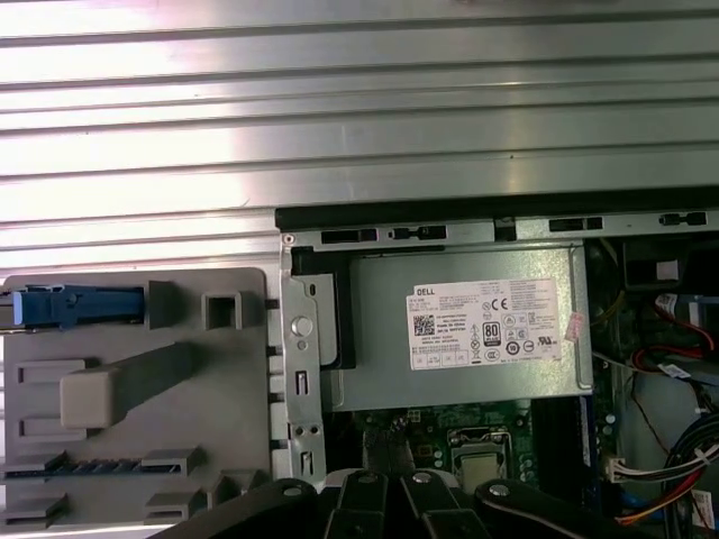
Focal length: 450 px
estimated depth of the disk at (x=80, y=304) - 10.1 inches.
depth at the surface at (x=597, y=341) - 14.3 inches.
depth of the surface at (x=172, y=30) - 15.1 inches.
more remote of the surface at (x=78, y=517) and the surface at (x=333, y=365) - The surface at (x=78, y=517).
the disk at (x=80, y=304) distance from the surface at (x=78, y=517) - 8.6 inches.
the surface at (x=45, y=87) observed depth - 15.0 inches.
